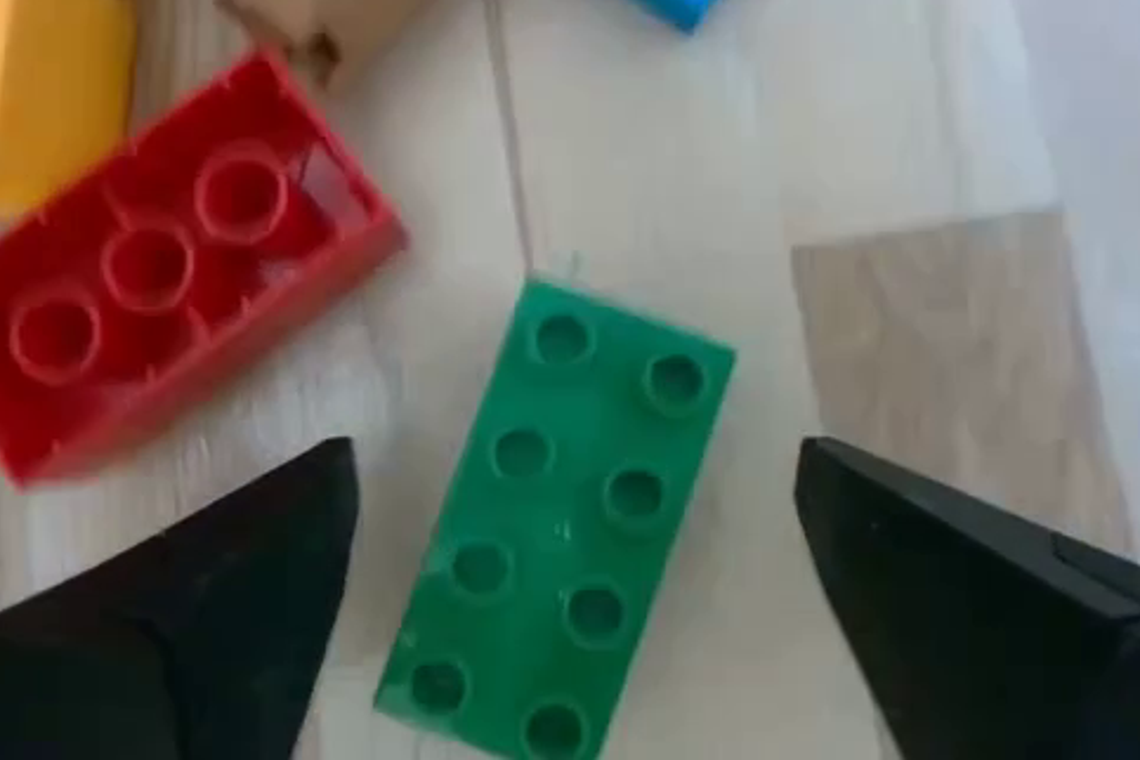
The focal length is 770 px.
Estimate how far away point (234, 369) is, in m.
0.120
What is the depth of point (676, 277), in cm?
12.6
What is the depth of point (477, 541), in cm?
10.4
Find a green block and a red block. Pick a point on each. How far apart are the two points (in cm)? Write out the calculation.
Green block: at (570, 492), depth ≈ 10.4 cm
Red block: at (227, 225), depth ≈ 10.7 cm
Difference in the image plane ≈ 6.0 cm
Depth difference = 10.7 − 10.4 = 0.3 cm
Distance = √(difference in the image plane² + depth difference²) = √(6.0² + 0.3²) = 6.0 cm
